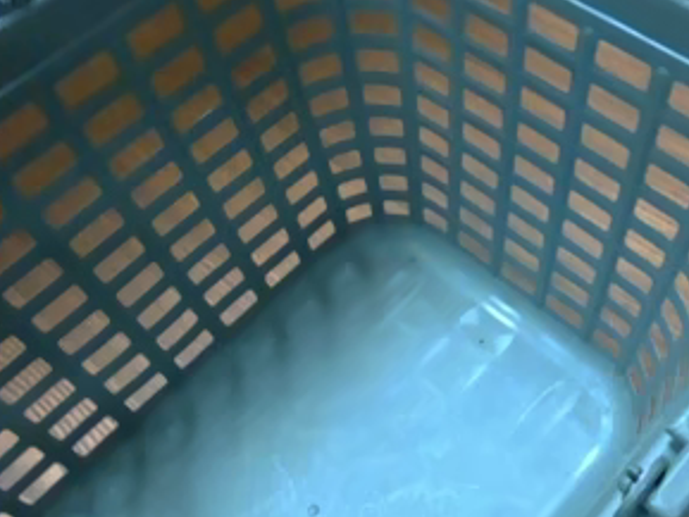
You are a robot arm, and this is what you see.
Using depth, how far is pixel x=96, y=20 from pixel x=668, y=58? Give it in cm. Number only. 22.7
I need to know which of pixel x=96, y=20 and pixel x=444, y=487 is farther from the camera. pixel x=444, y=487
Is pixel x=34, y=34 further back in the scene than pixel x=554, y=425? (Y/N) N
